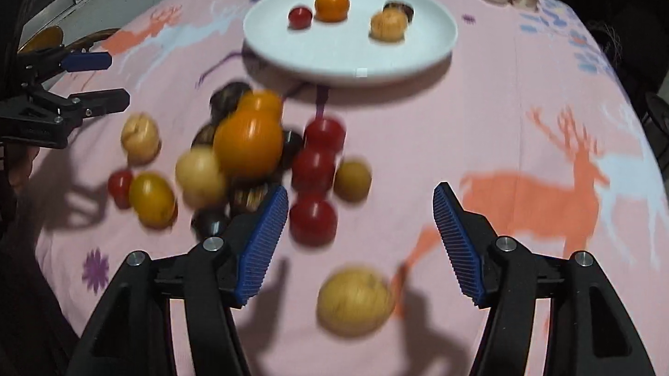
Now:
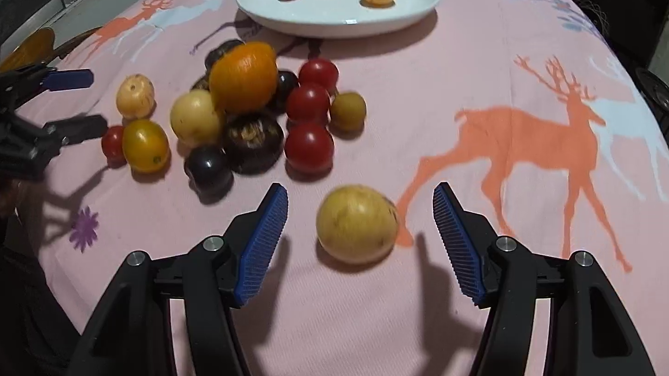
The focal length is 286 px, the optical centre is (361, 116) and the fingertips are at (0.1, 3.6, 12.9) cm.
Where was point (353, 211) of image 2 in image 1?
[352, 301]
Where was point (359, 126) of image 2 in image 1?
[362, 195]
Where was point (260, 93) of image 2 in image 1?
[264, 163]
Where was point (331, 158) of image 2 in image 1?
[334, 230]
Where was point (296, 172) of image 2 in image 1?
[299, 241]
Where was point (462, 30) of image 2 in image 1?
[475, 74]
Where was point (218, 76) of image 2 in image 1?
[223, 141]
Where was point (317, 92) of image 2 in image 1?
[322, 158]
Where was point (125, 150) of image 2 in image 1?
[132, 198]
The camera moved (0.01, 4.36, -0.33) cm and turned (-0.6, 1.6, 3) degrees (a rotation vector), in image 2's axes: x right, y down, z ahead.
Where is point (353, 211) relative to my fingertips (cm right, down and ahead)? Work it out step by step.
Match in image 1: (352, 301)
Lens distortion: too large to triangulate
Depth: about 11.7 cm
Right of the camera: about -0.3 cm
Down from the camera: about 4.1 cm
Offset = (right, down, depth) - fingertips = (-0.3, 4.1, 11.7) - (0.1, 3.6, 12.9) = (-0.4, 0.5, -1.2) cm
Between the fingers? yes
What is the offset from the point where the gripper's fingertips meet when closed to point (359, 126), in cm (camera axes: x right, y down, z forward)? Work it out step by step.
Match in image 1: (362, 195)
Lens distortion: small
With the camera's turn undone = (362, 195) rotated by (0.6, -1.6, -3) degrees = (358, 192)
Disparity in y = 192 - 126 = 66 px
Pixels from centre = 192 - 116 = 76 px
Depth = (focal length * move down - pixels from centre * move ahead) / disparity = (286 * 4.36 - 76 * (-0.33)) / 66 = (1246.96 - (-25.08)) / 66 = 1272.04 / 66 = 19.3 cm
Right of the camera = (x - centre x) * depth / focal length = (359 - 361) * 19.3 / 286 = -0.1 cm
Down from the camera = (y - centre y) * depth / focal length = (126 - 116) * 19.3 / 286 = 0.7 cm
Offset = (right, down, depth) - fingertips = (-0.1, 0.7, 19.3) - (0.1, 3.6, 12.9) = (-0.2, -2.9, 6.4) cm
Between the fingers? no
